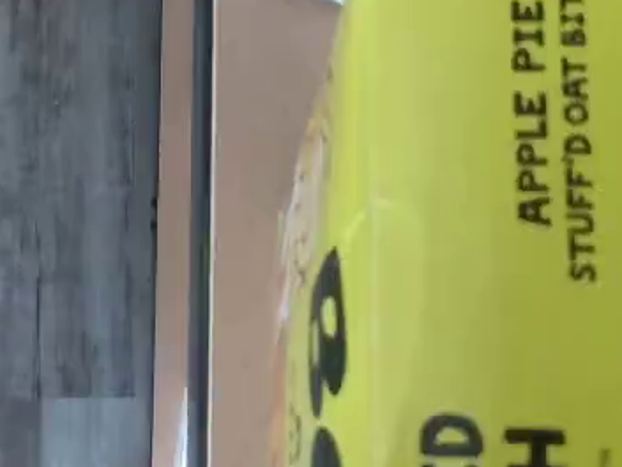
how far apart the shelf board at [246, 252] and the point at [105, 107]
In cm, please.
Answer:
Roughly 78.8 centimeters
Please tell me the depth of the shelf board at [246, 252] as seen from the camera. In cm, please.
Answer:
Roughly 27.8 centimeters
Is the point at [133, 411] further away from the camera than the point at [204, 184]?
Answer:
Yes
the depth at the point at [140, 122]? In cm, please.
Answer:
Roughly 103.5 centimeters
